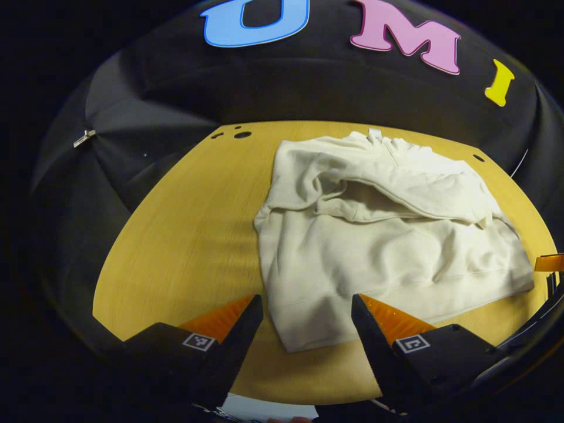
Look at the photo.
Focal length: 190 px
> Based on this photo, what's the distance between the table seen at (180, 247) and the spot at pixel (301, 132) (millimeters)? Answer in a sentence.
The table seen at (180, 247) and the spot at pixel (301, 132) sit about 440 mm from each other.
> How far away from the viewer does the spot at pixel (336, 233) sit (millimeters)? Answer in a sentence.
The spot at pixel (336, 233) has a depth from the camera of 214 mm.
> Check whether the distance from the camera to the table seen at (180, 247) is below 590 mm.
yes
> Which of the spot at pixel (362, 113) or the spot at pixel (272, 335) is the shorter distance from the camera? Answer in a sentence.
Depth-wise, of the spot at pixel (362, 113) and the spot at pixel (272, 335), the nearer is the spot at pixel (272, 335).
